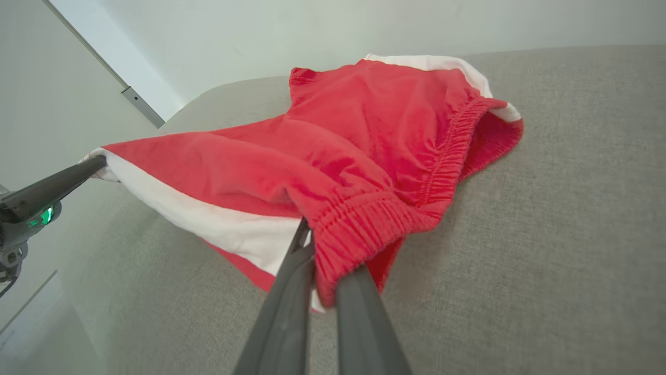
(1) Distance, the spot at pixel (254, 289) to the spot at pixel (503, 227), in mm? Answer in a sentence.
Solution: As the crow flies, the spot at pixel (254, 289) to the spot at pixel (503, 227) is 182 mm.
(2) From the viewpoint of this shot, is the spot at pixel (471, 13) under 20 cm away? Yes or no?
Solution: No.
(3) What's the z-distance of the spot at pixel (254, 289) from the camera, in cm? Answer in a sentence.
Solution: The distance between the lens and the spot at pixel (254, 289) is 20.4 cm.
